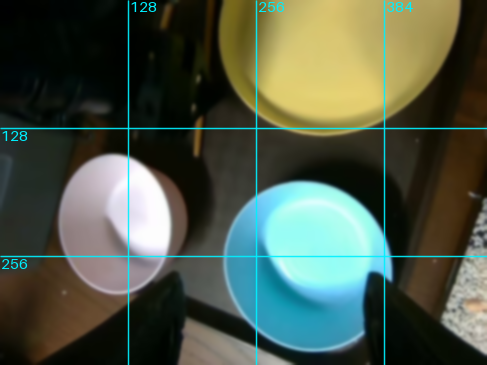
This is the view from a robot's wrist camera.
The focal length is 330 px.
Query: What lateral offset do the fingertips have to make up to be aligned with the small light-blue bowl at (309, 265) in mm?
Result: right 32 millimetres
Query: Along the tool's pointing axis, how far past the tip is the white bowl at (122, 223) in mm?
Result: 210 millimetres
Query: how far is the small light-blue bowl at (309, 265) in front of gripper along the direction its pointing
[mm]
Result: 145 millimetres
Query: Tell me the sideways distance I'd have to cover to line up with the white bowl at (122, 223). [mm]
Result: left 150 millimetres
